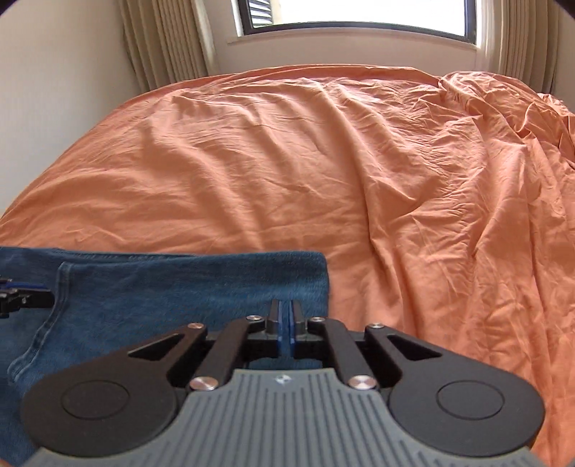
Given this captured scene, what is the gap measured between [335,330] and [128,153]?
49.8 centimetres

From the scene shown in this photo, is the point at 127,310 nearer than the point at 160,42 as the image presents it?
Yes

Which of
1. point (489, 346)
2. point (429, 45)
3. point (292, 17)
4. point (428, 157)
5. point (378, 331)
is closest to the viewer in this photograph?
point (378, 331)

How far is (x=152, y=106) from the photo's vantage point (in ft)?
2.091

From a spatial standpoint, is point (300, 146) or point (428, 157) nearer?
point (428, 157)

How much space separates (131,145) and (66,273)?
0.312m

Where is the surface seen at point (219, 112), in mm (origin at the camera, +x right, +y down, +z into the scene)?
(-139, -267, 495)

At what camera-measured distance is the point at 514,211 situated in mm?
211

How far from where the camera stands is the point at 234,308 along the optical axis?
195 millimetres

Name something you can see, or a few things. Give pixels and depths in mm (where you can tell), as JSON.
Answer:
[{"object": "window", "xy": [359, 14]}, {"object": "pants", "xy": [179, 287], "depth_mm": 212}]

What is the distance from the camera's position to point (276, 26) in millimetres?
1176

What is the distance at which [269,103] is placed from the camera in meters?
0.498

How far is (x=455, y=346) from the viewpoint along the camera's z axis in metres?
0.149

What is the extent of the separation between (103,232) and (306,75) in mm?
635

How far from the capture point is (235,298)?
0.200 metres

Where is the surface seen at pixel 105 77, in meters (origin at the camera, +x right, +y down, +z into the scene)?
(-1.020, -0.933, 1.032)

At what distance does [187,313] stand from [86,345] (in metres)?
0.110

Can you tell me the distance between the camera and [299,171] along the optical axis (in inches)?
12.12
